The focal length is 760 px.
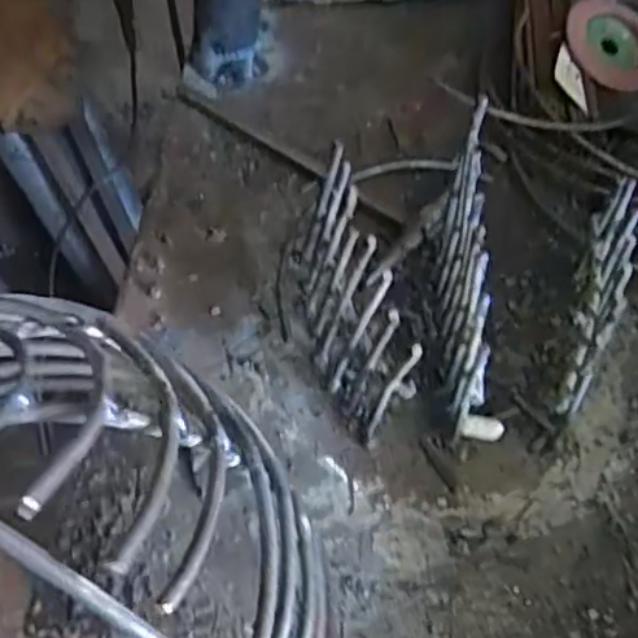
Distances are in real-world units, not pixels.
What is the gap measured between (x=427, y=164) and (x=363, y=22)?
0.622ft

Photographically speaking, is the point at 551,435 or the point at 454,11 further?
the point at 454,11

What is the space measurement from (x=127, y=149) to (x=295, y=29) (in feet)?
2.644

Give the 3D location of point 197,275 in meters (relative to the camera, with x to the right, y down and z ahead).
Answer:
(-0.075, -0.027, 0.474)

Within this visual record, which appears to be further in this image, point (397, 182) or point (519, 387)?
point (397, 182)

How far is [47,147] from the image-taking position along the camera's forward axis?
1207 millimetres

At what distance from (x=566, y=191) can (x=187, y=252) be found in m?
0.281

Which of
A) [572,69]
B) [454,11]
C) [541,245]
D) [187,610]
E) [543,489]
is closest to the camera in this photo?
[187,610]

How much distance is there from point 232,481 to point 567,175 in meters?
0.343

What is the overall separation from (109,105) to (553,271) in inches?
40.73

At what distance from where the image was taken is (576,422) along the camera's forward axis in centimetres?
44.4

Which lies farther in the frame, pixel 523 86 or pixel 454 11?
pixel 454 11

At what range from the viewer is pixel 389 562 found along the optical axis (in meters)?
0.381

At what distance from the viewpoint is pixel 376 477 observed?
40.7cm

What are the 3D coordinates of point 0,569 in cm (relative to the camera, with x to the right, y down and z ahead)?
(-51.1, 40.2, 123.3)

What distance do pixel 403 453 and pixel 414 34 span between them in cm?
39.2

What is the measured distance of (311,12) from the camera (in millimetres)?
660

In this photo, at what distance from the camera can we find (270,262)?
484 millimetres

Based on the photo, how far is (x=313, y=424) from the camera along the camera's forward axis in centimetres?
42.3

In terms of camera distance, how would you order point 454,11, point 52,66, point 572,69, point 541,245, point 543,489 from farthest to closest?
point 52,66, point 454,11, point 572,69, point 541,245, point 543,489

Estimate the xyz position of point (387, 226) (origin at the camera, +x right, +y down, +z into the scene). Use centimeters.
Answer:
(4.6, -6.2, 50.9)

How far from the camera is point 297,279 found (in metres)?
0.487

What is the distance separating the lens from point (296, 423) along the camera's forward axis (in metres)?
0.422
